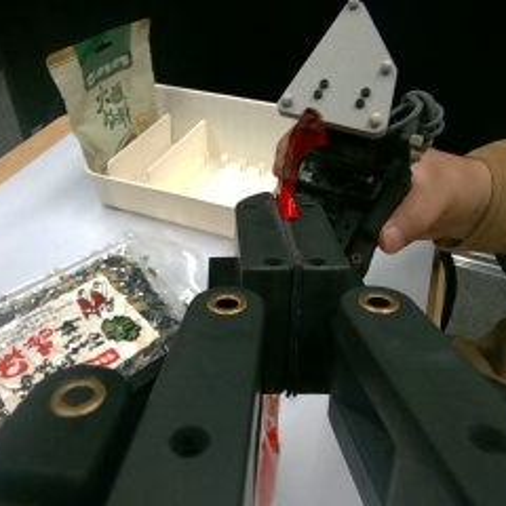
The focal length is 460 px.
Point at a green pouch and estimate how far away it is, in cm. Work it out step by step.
Pixel: (110, 89)
Opposite edges: (95, 37), (135, 136)
Size in pixels = sqrt((135 - 95)**2 + (136 - 37)**2) = 107 px
Physical size ~ 11.5 cm
Distance = focal length * physical size / size in pixels = 460 * 11.5 / 107 = 49.4 cm
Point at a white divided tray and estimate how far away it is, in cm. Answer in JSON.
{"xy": [199, 159], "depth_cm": 55.5}
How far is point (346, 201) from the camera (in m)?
0.259
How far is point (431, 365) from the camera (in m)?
0.063
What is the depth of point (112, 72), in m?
0.482
